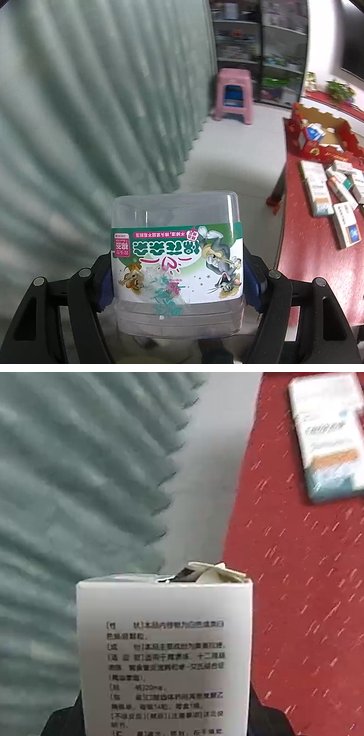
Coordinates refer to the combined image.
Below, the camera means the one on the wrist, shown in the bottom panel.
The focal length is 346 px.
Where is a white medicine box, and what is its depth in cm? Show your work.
Pixel: (163, 650)
Opposite edges: (81, 689), (250, 685)
Size in pixels = √((250 − 81)² + (689 − 685)²) = 169 px
Actual size ≈ 4.6 cm
Depth = focal length × actual size / size in pixels = 346 × 4.6 / 169 = 9.4 cm
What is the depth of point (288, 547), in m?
0.337
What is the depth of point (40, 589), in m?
0.767
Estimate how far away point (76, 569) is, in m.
0.858
